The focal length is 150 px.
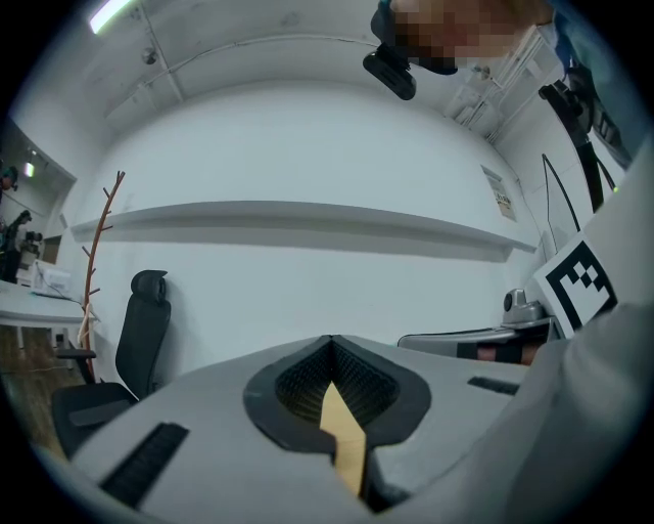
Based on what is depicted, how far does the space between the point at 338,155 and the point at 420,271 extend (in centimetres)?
78.2

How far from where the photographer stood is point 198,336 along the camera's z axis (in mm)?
603

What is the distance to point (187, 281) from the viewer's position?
2.148 ft

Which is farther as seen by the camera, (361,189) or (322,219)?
(322,219)

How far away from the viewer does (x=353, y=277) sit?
0.75m

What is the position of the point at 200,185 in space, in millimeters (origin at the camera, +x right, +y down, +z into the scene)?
(-654, -386, 616)

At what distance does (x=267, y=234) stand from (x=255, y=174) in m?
0.31

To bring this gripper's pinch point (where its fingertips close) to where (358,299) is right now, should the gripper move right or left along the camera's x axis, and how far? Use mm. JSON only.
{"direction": "right", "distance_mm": 139}

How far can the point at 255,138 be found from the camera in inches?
28.26

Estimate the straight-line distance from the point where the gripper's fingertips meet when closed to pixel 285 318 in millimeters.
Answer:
633

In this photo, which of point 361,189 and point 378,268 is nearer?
point 361,189

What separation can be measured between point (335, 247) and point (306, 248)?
0.488 ft

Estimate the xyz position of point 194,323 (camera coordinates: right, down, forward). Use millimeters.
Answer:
(-683, 326, 614)

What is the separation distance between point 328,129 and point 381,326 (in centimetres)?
116.7

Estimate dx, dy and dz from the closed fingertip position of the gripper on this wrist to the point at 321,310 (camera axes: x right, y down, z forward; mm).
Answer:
(-37, 179, 585)

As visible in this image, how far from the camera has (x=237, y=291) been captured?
0.68m

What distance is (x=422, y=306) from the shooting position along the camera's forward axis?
2.448ft

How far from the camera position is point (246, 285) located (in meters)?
0.69

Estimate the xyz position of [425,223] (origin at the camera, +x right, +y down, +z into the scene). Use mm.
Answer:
(536, -203, 751)

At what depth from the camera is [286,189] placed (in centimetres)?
64.7

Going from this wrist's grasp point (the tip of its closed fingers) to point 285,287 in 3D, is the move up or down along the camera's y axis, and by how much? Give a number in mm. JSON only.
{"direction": "down", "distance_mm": 71}

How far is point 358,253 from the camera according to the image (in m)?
0.78

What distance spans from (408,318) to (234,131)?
4.996 feet

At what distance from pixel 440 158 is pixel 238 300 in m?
1.57

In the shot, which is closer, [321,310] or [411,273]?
[321,310]
